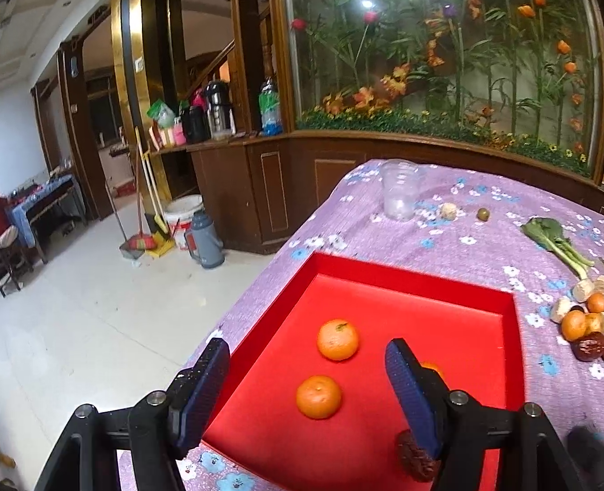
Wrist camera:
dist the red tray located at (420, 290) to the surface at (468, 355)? 90 mm
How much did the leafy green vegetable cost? The photo can't show what the leafy green vegetable cost, so I can't tell.
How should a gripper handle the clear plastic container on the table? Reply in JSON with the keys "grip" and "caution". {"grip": "hold it gently around its sides", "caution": "avoid squeezing hard, as it could crack or deform"}
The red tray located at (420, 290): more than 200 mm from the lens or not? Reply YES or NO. YES
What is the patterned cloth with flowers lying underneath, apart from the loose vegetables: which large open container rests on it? The red tray rests on the flowered cloth.
